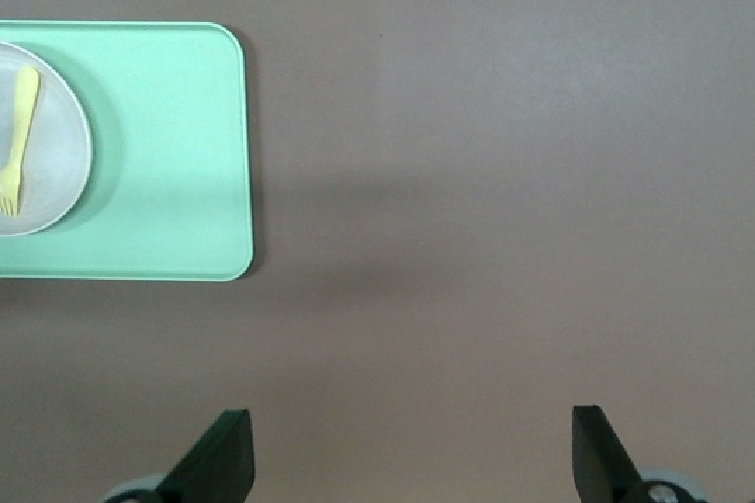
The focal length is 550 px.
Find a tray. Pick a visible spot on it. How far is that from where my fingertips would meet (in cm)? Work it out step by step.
Where the fingertips would meet: at (413, 415), depth ≈ 16.4 cm
Tray: at (162, 211), depth ≈ 57.4 cm
Ahead = object depth − fingertip depth = 57.4 − 16.4 = 41.0 cm
Right of the fingertips ≈ -29.3 cm
Down from the fingertips ≈ -6.6 cm
Straight-line distance = √(ahead² + right² + down²) = √(41.0² + (-29.3)² + (-6.6)²) = 50.8 cm
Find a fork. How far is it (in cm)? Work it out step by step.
Location: (28, 77)
Edge pixels: (3, 214), (28, 66)
Size in pixels = √((28 − 3)² + (214 − 66)²) = 150 px
Real size ≈ 15.8 cm
Depth = focal length × real size ÷ size in pixels = 550 × 15.8 ÷ 150 = 57.9 cm
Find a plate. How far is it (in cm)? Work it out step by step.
Location: (59, 144)
Edge pixels: (44, 62), (44, 228)
Size in pixels = 228 − 62 = 166 px
Real size ≈ 17.1 cm
Depth = focal length × real size ÷ size in pixels = 550 × 17.1 ÷ 166 = 56.7 cm
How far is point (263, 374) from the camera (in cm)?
60.7
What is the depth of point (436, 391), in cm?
60.6
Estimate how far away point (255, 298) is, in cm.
59.2
